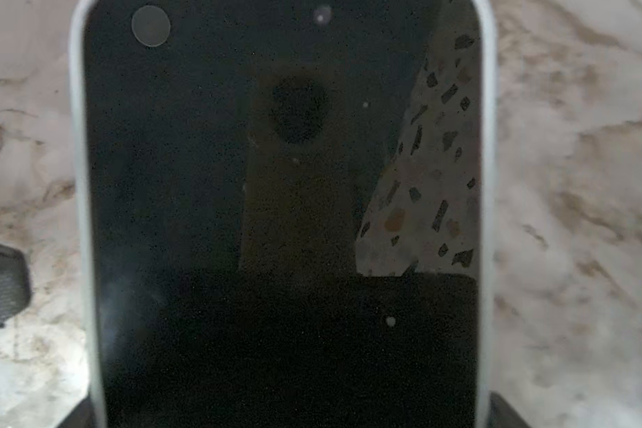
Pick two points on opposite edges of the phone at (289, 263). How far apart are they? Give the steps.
Real size ≈ 7.4 cm
Opposite edges: (81, 263), (490, 263)
Size in pixels = 490 - 81 = 409 px
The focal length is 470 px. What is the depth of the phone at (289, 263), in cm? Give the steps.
Distance = focal length * real size / size in pixels = 470 * 7.4 / 409 = 8.5 cm
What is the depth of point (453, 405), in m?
0.085
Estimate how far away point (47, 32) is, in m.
0.193
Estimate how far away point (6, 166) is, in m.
0.194
